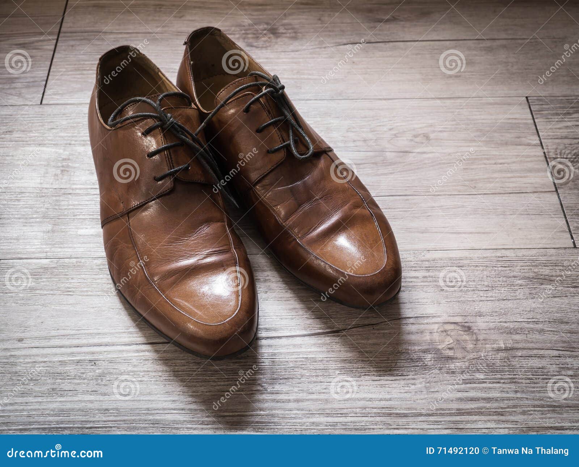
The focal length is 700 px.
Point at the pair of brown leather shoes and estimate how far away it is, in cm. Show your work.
Position in the image: (214, 171)
Endpoints: (98, 64), (364, 308)
Apparent size = sqrt((364 - 98)^2 + (308 - 64)^2) = 361 px
Physical size: about 28.2 cm
Depth = focal length * physical size / apparent size = 700 * 28.2 / 361 = 54.7 cm
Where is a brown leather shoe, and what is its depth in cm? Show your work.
Position in the image: (167, 211)
Endpoints: (112, 51), (216, 356)
Apparent size = sqrt((216 - 112)^2 + (356 - 51)^2) = 322 px
Physical size: about 24.8 cm
Depth = focal length * physical size / apparent size = 700 * 24.8 / 322 = 53.9 cm
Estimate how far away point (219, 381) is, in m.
0.520
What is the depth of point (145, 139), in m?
0.536
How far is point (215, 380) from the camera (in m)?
0.521
